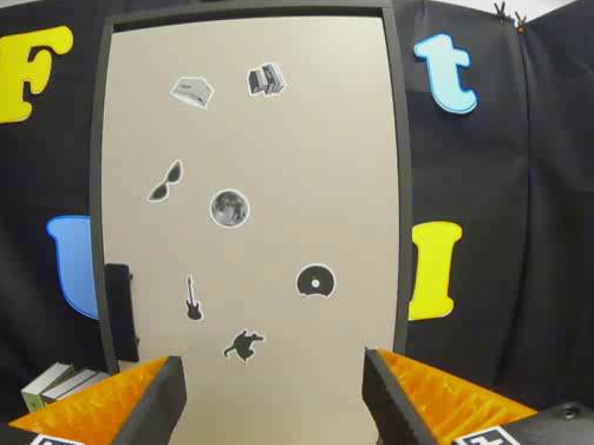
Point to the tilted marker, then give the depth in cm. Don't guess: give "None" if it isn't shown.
None
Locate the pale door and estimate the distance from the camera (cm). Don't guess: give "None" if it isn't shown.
253,248, 46.4 centimetres
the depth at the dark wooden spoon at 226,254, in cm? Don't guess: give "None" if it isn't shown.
None
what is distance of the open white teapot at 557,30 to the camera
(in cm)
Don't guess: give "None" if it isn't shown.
None
